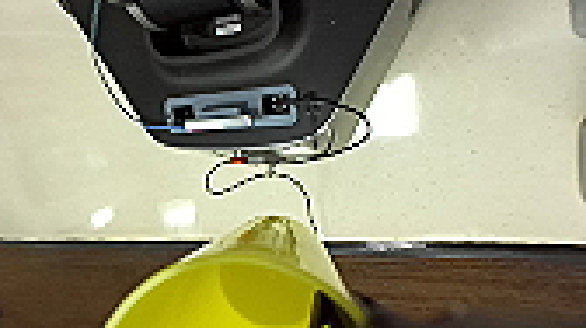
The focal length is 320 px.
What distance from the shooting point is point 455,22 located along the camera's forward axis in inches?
24.42

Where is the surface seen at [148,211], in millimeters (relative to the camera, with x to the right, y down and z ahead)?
(-478, 157, 1048)

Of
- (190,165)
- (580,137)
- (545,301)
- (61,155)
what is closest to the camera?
(580,137)

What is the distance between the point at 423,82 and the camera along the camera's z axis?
2.196 feet

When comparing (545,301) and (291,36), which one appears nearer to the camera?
(291,36)

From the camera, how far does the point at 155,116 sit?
51.7 cm

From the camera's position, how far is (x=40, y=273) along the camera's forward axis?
134.9 centimetres

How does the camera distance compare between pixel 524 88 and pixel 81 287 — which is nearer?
pixel 524 88

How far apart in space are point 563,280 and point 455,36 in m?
0.592

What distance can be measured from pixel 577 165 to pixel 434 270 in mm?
376

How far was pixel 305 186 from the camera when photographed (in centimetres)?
83.9

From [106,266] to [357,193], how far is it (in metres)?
0.993

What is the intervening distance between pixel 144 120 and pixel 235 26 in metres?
0.218

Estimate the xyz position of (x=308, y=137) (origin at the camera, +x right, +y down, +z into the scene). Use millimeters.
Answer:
(22, -35, 422)

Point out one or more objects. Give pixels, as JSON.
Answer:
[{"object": "yellow-green bowl", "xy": [235, 287]}]

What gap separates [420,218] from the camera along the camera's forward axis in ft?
2.513

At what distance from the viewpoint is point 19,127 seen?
1.146 meters

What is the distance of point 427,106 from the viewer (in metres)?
0.682
